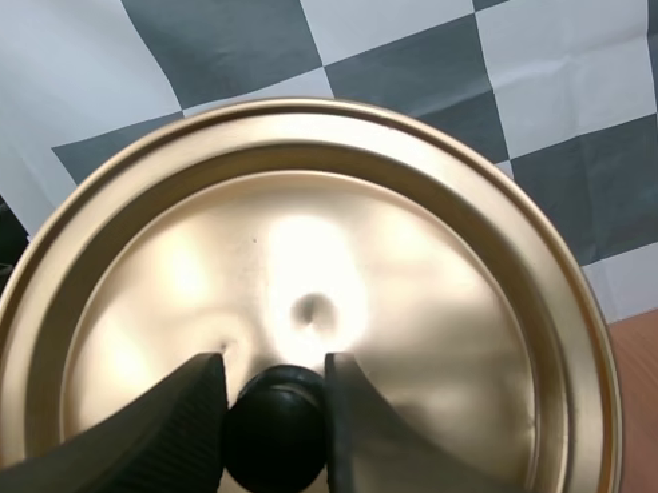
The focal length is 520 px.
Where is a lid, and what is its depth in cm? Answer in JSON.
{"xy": [264, 233], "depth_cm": 15.5}
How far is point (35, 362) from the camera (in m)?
0.149
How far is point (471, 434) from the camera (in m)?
0.142
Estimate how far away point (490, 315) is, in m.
0.147
